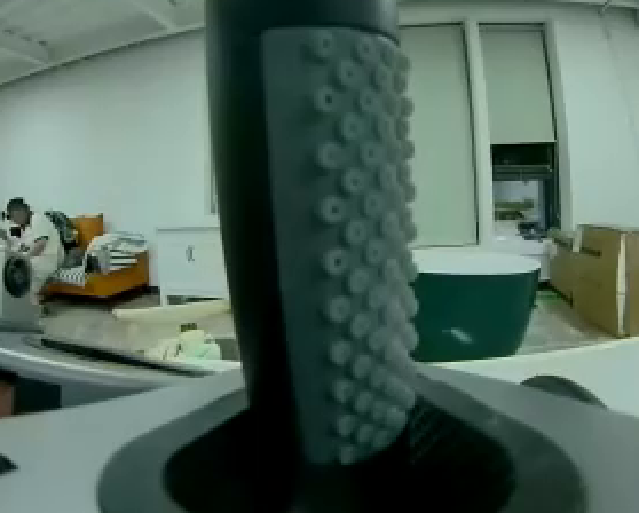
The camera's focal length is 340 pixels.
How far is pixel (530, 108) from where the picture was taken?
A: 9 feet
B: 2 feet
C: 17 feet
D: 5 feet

A

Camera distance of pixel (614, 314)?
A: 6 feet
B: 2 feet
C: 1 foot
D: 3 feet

A

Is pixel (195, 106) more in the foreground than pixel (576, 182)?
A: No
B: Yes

A

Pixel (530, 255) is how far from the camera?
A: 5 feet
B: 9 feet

B

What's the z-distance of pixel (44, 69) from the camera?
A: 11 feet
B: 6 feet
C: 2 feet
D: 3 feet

A

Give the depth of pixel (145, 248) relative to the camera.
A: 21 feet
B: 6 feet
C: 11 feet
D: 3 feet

C

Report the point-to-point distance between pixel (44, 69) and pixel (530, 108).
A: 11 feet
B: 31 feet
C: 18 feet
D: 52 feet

C

